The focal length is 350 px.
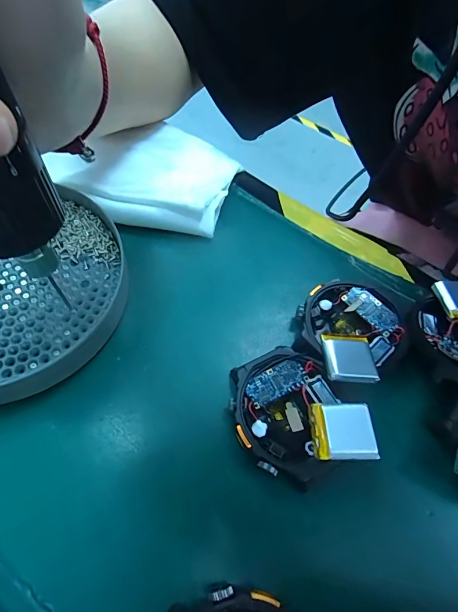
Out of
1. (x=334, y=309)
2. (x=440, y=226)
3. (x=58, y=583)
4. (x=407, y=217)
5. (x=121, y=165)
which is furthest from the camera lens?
(x=407, y=217)

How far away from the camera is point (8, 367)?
0.454 ft

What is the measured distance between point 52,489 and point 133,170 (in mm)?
172

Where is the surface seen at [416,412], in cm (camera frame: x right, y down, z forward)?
(8.1, 4.6, 15.4)

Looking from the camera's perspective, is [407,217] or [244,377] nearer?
[244,377]

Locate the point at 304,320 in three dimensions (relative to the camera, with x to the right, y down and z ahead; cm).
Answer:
(3.5, 0.7, 16.7)

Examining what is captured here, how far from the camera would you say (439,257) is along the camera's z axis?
32.4cm

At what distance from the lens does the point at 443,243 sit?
0.32 meters

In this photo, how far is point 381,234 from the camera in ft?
1.16

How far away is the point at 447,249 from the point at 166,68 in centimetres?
27.7

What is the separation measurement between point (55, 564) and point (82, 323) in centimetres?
9.3

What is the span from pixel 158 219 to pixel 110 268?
1.60 inches

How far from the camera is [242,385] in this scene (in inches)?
5.73

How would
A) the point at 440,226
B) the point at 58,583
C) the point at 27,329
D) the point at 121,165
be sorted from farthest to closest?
1. the point at 440,226
2. the point at 121,165
3. the point at 27,329
4. the point at 58,583

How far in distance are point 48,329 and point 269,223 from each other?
0.448 ft

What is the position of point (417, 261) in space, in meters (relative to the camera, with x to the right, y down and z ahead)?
(0.173, -0.041, 0.333)

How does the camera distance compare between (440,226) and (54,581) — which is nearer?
(54,581)

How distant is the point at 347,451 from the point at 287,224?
0.435ft

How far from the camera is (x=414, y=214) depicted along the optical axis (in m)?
0.34

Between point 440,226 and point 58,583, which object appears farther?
point 440,226

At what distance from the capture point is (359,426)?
5.35 inches

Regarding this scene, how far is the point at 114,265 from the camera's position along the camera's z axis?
17.0cm

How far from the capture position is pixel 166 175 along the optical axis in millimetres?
207
